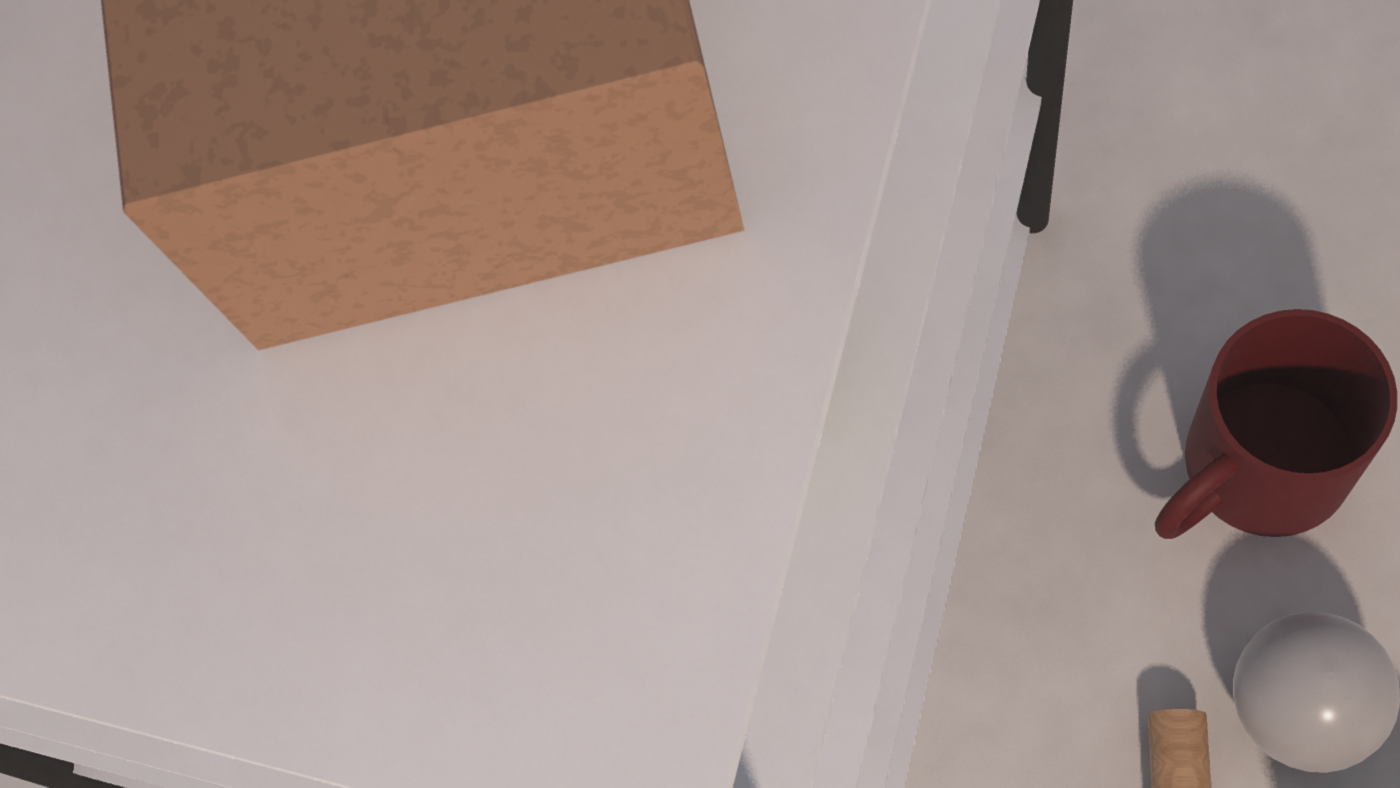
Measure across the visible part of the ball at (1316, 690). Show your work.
Real size: about 6.5 cm
Opposite edges: (1281, 762), (1351, 622)
Apparent size = sqrt((1351 - 1281)^2 + (762 - 622)^2) = 157 px
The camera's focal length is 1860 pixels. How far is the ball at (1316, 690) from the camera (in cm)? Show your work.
Depth = focal length * real size / apparent size = 1860 * 6.5 / 157 = 77.0 cm
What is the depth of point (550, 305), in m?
0.34
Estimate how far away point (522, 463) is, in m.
0.33
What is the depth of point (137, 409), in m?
0.35
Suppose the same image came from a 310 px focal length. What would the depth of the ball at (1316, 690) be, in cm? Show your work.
Depth = focal length * real size / apparent size = 310 * 6.5 / 157 = 12.8 cm
